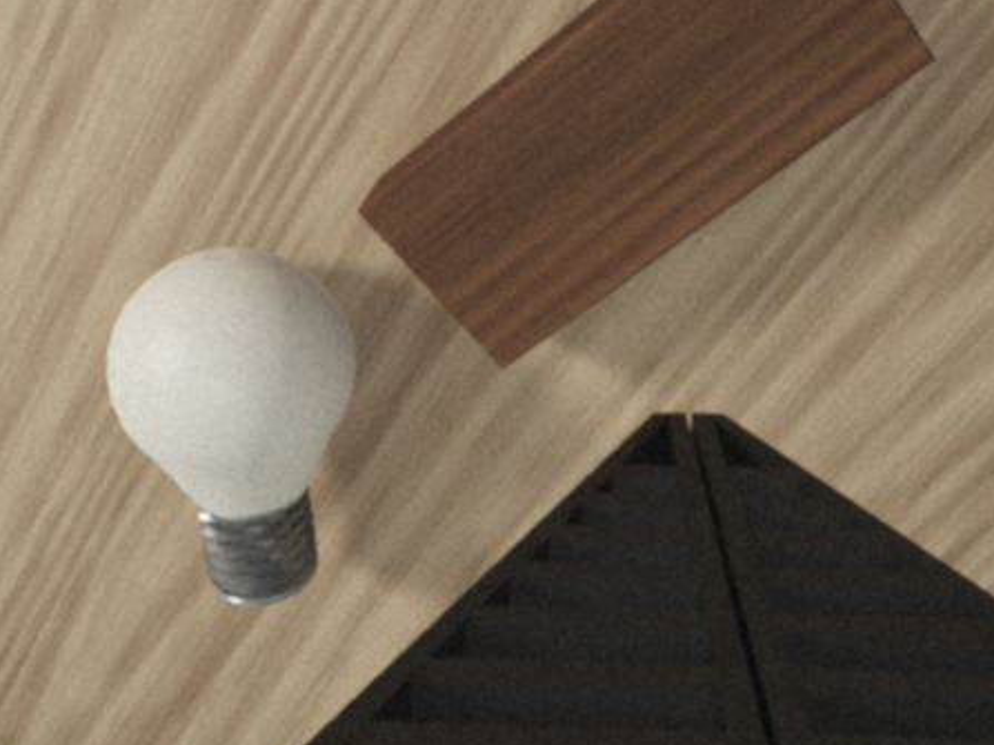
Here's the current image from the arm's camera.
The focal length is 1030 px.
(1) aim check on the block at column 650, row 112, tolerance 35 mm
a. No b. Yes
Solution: b. Yes
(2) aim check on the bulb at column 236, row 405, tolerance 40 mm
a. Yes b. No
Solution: b. No
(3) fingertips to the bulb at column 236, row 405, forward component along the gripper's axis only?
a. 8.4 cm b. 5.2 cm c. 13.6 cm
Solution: a. 8.4 cm
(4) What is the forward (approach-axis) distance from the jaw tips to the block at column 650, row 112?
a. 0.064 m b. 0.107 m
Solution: b. 0.107 m
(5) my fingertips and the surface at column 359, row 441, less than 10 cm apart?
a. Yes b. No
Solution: b. No
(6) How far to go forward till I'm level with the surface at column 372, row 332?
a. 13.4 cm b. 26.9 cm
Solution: a. 13.4 cm
